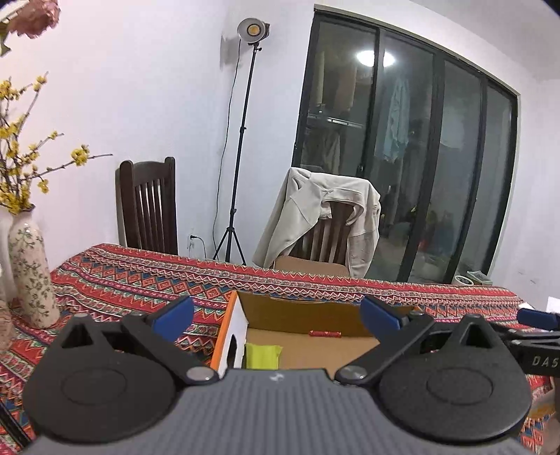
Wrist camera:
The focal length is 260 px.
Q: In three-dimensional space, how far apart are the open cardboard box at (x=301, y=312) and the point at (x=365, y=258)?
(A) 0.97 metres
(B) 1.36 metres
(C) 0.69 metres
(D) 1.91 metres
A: A
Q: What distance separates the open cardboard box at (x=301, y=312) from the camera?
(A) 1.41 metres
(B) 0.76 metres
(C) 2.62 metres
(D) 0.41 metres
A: D
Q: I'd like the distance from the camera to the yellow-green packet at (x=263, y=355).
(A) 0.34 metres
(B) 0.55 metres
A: A
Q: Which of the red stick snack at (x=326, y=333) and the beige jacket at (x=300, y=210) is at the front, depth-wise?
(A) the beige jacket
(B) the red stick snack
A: B
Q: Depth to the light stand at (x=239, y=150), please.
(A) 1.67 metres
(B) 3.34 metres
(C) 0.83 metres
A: A
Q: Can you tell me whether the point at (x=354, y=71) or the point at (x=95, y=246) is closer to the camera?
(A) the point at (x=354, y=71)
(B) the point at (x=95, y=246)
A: B
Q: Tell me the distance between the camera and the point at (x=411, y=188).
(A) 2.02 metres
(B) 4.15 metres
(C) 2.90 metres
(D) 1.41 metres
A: A
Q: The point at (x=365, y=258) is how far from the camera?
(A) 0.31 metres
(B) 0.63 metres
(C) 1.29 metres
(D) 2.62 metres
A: C
